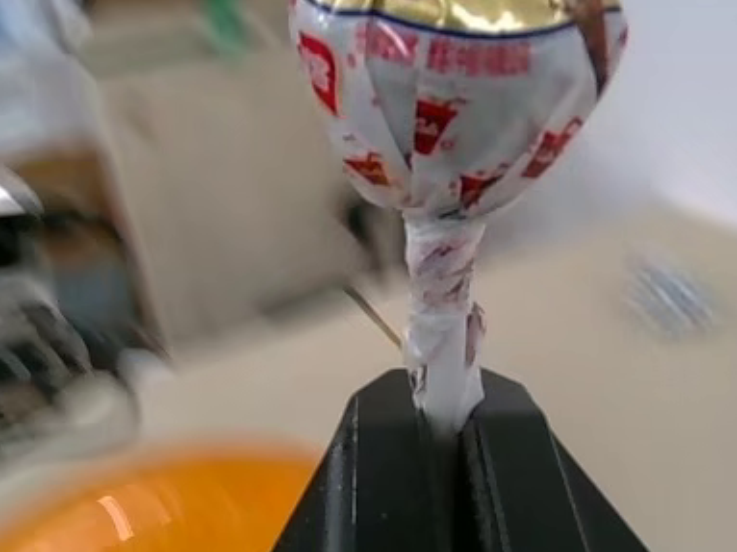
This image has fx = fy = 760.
**Question:** Distance of the lollipop at pixel (455, 31) from the lens? Answer in a sentence.
**Answer:** The z-distance from the camera to the lollipop at pixel (455, 31) is 6.8 cm.

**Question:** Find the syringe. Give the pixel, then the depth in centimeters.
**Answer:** No syringe in view, so I can't say.

